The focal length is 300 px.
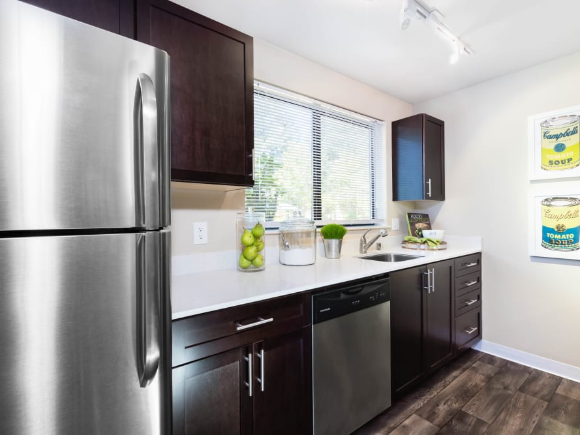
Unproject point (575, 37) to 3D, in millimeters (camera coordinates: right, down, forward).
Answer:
(1911, -1207, 1959)

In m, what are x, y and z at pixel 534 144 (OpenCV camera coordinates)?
(1.95, -0.58, 2.34)

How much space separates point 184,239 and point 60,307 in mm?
1072

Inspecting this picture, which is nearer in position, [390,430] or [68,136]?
[68,136]

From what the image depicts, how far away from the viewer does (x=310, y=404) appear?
140cm

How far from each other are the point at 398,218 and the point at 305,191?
123 centimetres

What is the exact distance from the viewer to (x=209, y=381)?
3.65 ft

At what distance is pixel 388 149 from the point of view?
2.94m

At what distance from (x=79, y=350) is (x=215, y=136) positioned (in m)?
1.01

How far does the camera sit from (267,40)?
2027 mm

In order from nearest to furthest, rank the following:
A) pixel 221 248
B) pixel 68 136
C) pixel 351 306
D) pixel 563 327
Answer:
1. pixel 68 136
2. pixel 351 306
3. pixel 221 248
4. pixel 563 327

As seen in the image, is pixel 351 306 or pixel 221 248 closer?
pixel 351 306

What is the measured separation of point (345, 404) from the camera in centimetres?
154

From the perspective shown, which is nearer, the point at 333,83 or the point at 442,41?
the point at 442,41

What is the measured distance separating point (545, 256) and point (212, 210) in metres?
2.54

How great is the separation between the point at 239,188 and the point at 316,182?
787 millimetres

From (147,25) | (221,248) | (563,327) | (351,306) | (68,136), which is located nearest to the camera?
(68,136)

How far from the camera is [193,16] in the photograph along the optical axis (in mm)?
1361

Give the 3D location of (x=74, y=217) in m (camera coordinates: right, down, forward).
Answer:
(-0.47, 0.00, 0.67)

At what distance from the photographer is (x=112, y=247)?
0.71 m

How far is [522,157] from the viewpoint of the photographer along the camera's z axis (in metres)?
2.42

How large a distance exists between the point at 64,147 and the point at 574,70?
3133 millimetres

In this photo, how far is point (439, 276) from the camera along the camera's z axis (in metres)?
2.19
